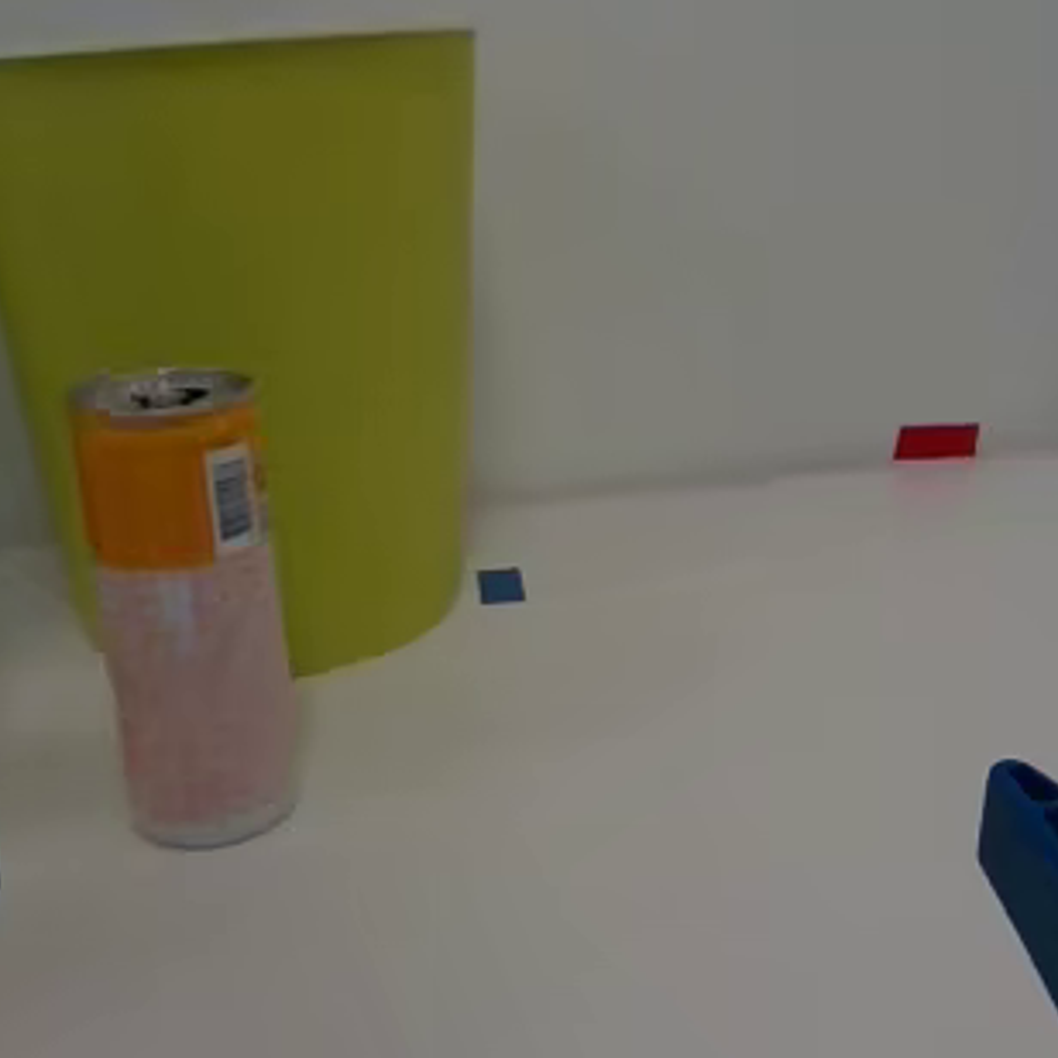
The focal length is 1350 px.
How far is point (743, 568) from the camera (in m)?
0.579
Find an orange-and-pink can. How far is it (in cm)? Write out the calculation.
Position in the image: (176, 516)
Endpoints: (159, 369), (216, 843)
Apparent span = sqrt((216 - 159)^2 + (843 - 369)^2) = 477 px
Real span: about 14.0 cm
Depth = focal length * real span / apparent span = 1350 * 14.0 / 477 = 39.6 cm
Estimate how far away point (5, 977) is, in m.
0.345
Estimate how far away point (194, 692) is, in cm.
37.8
